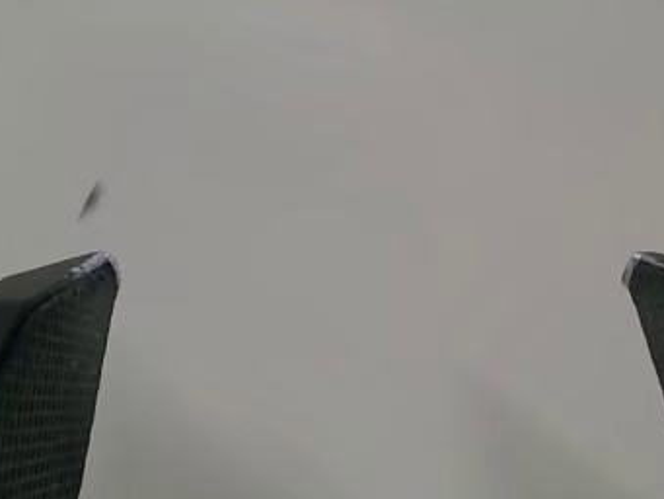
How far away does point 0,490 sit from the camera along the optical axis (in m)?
0.066

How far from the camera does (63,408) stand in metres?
0.081

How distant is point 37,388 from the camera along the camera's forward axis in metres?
0.074

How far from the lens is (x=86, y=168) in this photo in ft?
0.559

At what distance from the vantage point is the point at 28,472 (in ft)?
0.236

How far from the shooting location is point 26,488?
71mm

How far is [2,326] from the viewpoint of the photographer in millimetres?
71
